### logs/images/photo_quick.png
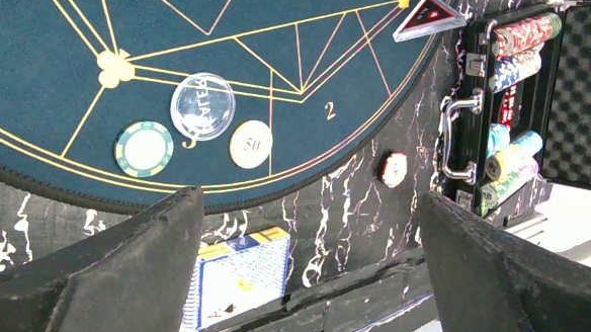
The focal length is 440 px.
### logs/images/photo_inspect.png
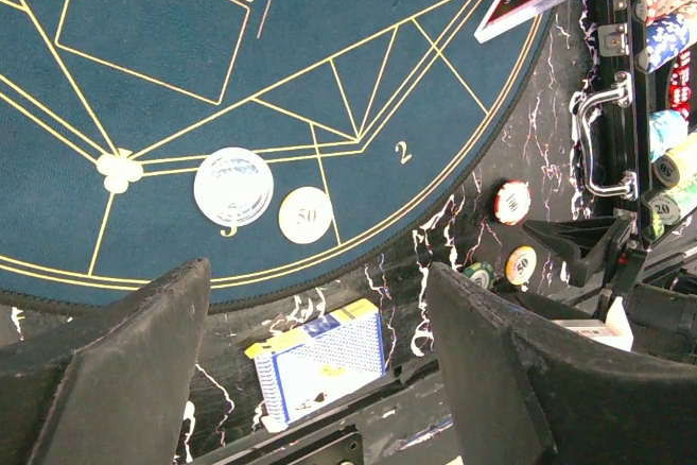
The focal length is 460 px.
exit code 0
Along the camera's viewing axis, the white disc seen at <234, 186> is 29.2 cm out.
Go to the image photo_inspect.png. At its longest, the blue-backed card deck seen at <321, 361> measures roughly 10.0 cm.
